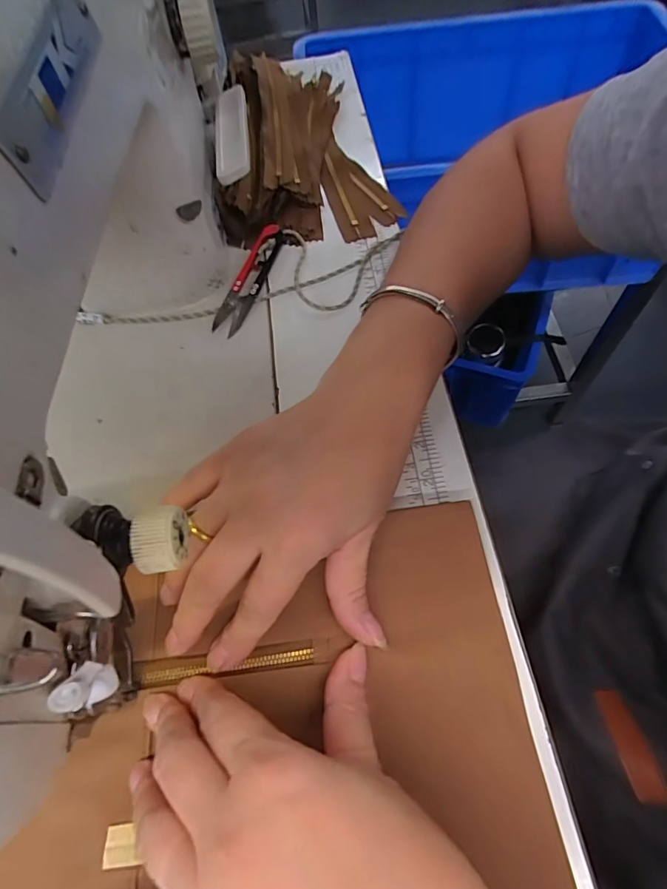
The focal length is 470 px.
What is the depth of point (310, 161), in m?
0.411
